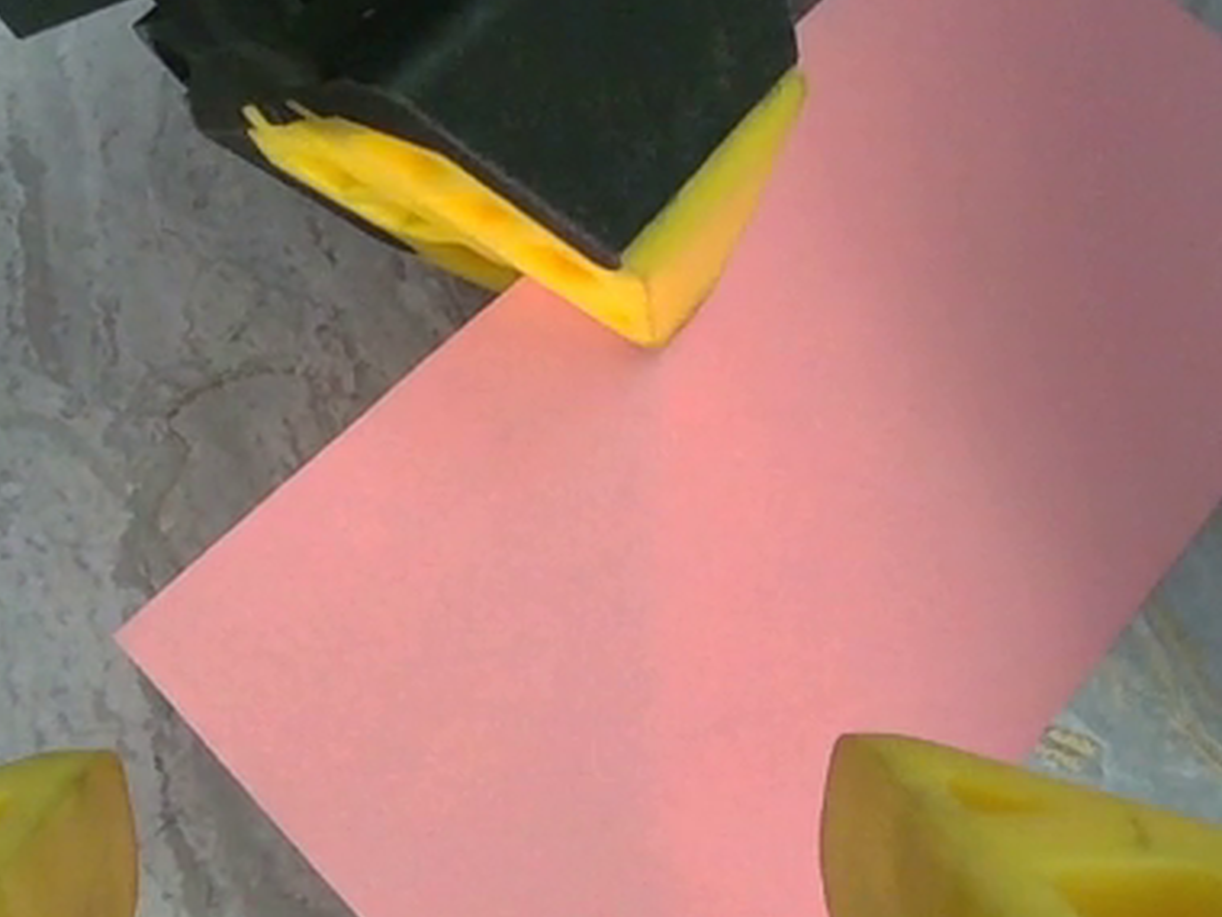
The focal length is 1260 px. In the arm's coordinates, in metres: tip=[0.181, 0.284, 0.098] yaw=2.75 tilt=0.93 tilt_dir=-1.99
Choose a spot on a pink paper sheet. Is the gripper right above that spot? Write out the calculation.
Pink paper sheet: at (538, 651)
Where the gripper would land: (462, 877)
Gap right in the image: about 0.011 m
Gap up in the image: about 0.026 m
Image right, in the arm's axes = (cos(yaw), sin(yaw)) = (cos(2.75), sin(2.75)) = (-0.924, 0.382)
Image up, in the arm's axes = (-sin(yaw), cos(yaw)) = (-0.382, -0.924)
Move = gap right * image right + gap up * image up = 0.011 * (-0.924, 0.382) + 0.026 * (-0.382, -0.924) = (-0.020, -0.020) m
Target = tip + move = (0.181, 0.284) + (-0.020, -0.020) = (0.161, 0.264) m
Length of the move = sqrt((-0.020)^2 + (-0.020)^2) = 0.028 m
Lined up (within 0.02 m)? 0.028 >= 0.02, so no
